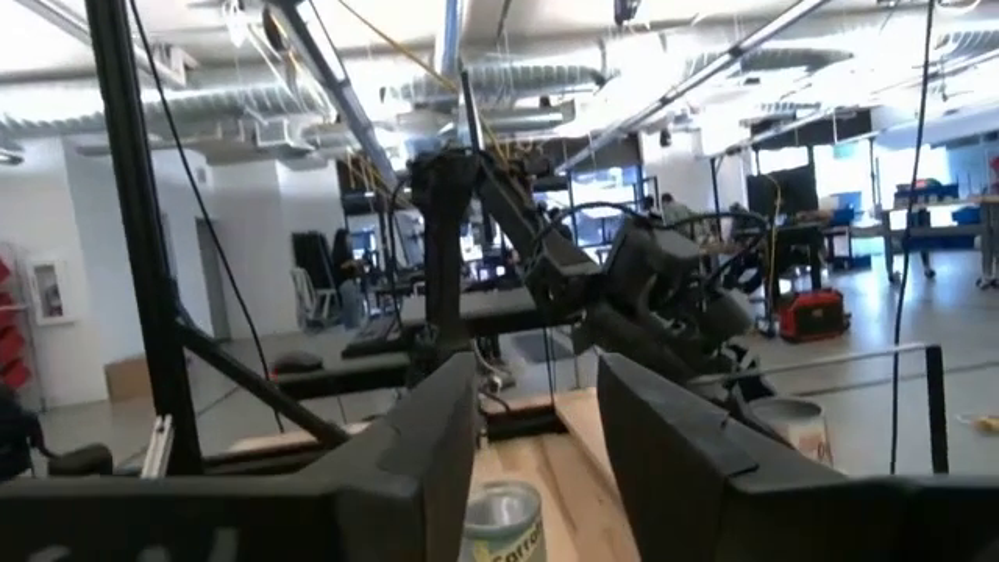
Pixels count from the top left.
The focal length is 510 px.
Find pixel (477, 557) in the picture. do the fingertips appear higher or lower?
higher

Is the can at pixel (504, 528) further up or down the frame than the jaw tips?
down

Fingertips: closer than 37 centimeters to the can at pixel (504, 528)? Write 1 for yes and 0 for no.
1

